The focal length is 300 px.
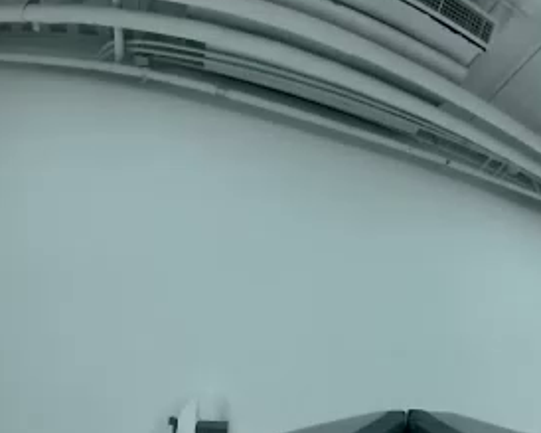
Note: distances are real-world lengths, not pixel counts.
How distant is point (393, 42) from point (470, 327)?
1567 mm

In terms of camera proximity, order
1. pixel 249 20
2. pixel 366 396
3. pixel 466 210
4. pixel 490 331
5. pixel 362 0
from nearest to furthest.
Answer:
pixel 366 396, pixel 490 331, pixel 362 0, pixel 249 20, pixel 466 210

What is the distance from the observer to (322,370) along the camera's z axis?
106.5 centimetres

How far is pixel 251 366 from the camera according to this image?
106.8 centimetres

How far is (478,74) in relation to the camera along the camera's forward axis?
65.61 inches

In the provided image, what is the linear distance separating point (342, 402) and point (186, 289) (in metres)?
0.741

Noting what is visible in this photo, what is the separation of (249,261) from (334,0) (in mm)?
1314

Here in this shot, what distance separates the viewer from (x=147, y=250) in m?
1.299

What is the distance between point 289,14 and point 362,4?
363 millimetres

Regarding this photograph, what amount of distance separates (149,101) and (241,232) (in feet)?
3.259

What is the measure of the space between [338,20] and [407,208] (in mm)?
1066

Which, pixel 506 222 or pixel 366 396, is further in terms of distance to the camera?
pixel 506 222

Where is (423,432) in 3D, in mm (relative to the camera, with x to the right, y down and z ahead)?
(44, 71, 73)

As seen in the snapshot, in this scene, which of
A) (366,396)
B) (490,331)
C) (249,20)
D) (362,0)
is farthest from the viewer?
(249,20)

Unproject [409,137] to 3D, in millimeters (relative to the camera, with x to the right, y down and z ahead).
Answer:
(880, -562, 1850)

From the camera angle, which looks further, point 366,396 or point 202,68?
point 202,68

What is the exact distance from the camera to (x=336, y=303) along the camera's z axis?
1227 mm

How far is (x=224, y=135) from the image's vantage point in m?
1.702

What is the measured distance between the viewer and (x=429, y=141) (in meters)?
1.871

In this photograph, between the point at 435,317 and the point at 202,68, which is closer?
the point at 435,317

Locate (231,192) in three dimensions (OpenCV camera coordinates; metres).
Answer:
(-0.179, -0.110, 1.501)

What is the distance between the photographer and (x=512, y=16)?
127.8 centimetres

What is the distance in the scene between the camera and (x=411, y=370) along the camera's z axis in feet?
3.472
